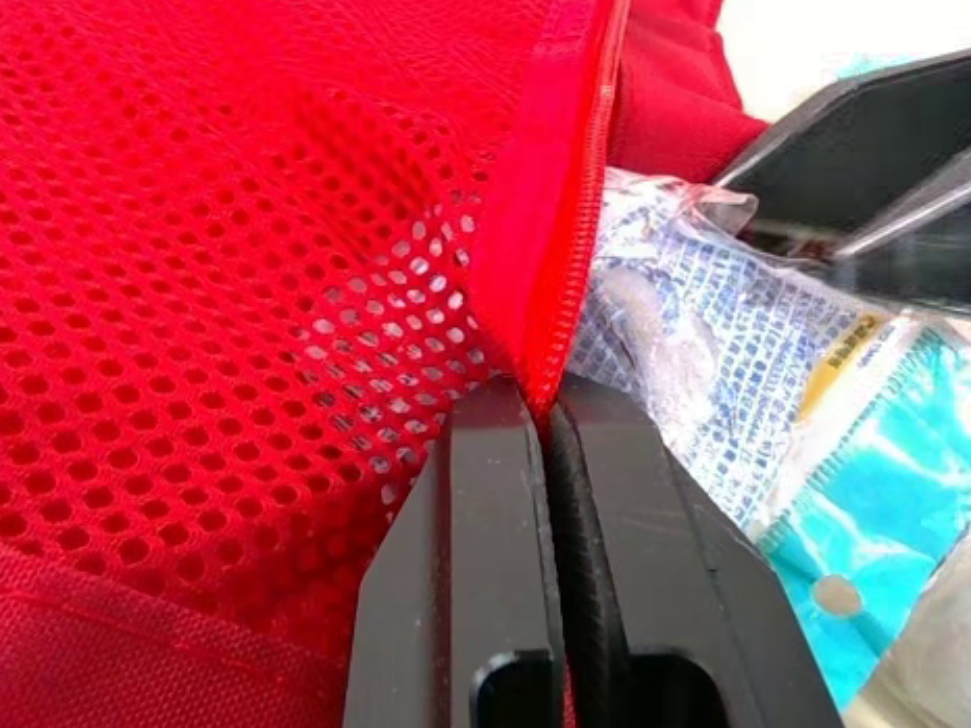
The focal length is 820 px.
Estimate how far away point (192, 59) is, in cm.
13.8
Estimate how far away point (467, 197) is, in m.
0.12
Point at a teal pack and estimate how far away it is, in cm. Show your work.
Position in the image: (897, 495)
Endpoints: (817, 466), (943, 558)
Span in pixels = √((943 − 817)² + (558 − 466)²) = 156 px
Real span ≈ 2.0 cm
Depth = focal length × real span ÷ span in pixels = 820 × 2.0 ÷ 156 = 10.5 cm
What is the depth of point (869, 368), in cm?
10.9
